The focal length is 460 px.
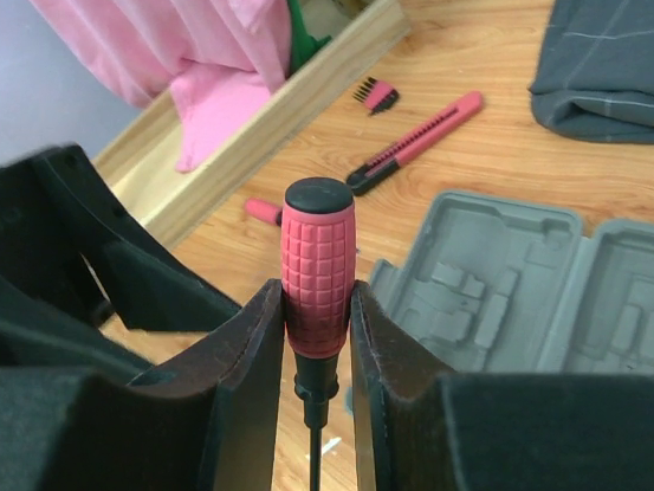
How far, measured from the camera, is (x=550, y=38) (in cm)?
42.8

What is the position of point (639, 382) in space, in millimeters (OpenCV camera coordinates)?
(23, 10, 33)

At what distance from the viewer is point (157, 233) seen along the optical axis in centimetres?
57.4

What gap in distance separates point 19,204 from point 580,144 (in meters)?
0.391

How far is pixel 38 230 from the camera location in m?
0.209

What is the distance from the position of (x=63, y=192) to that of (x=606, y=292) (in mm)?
330

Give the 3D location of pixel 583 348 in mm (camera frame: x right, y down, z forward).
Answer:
(169, 67, 298)

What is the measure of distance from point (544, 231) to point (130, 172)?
0.624m

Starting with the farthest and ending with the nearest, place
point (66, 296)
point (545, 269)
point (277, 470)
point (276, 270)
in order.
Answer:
point (276, 270) > point (277, 470) > point (545, 269) > point (66, 296)

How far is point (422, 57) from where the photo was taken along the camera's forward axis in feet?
1.695

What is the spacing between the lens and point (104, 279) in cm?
23.2

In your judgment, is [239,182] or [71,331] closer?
[71,331]

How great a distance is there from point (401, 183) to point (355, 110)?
0.134m

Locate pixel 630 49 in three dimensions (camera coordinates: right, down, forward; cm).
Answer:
(24.5, -15.8, 35.7)

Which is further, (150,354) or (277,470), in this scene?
(150,354)

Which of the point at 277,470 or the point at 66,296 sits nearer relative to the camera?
the point at 66,296

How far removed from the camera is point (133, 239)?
0.715 ft

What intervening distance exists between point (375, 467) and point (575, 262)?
0.302 metres

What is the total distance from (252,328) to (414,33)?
531mm

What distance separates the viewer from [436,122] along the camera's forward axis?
1.477 ft

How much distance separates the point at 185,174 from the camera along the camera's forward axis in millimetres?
651

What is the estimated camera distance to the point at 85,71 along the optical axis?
0.721 m

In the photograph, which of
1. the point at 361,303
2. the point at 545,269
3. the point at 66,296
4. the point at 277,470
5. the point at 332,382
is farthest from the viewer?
the point at 277,470
